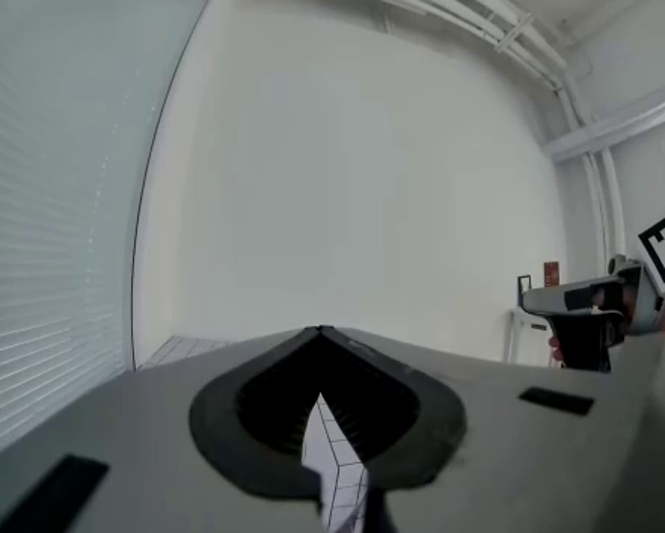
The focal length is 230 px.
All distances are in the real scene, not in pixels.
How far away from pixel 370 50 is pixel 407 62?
268 mm

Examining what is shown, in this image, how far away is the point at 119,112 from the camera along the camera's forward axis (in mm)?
323

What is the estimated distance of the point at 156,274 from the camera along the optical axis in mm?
631

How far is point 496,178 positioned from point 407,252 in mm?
879

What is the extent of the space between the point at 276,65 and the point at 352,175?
2.284 ft

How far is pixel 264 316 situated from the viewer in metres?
0.88

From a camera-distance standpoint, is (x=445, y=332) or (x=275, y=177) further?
(x=445, y=332)

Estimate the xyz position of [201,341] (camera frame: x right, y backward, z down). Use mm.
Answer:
(-506, -819, 316)

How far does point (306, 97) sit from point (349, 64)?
1.240 feet

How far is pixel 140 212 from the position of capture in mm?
509

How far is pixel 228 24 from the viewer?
28.69 inches

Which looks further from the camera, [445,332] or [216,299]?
[445,332]

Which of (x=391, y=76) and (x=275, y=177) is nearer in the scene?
(x=275, y=177)

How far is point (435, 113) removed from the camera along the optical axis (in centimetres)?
109.3

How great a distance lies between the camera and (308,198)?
0.90 m

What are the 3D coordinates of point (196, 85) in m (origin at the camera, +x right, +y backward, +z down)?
(-0.558, -0.648, -0.726)

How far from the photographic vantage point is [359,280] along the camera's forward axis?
97.6cm

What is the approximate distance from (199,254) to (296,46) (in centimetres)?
118.1

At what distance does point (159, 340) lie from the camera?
67.1 centimetres

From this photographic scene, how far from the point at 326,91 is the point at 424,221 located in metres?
0.81

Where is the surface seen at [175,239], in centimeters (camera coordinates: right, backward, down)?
(-60.8, -76.5, -8.6)
